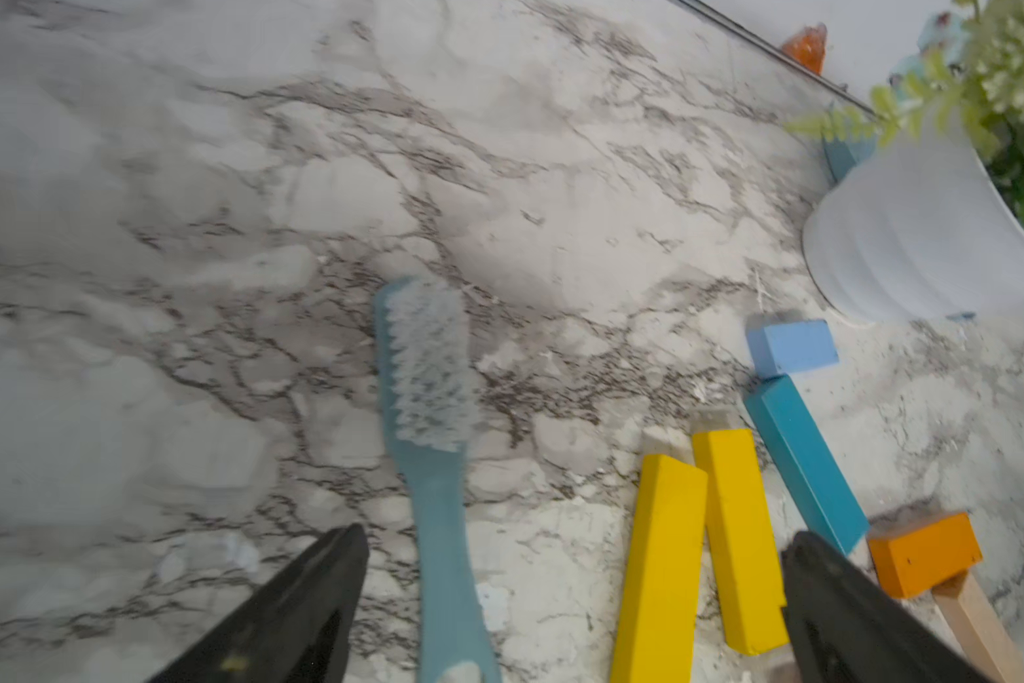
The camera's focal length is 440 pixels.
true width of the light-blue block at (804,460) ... 0.03 meters
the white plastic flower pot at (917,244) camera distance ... 0.25 meters
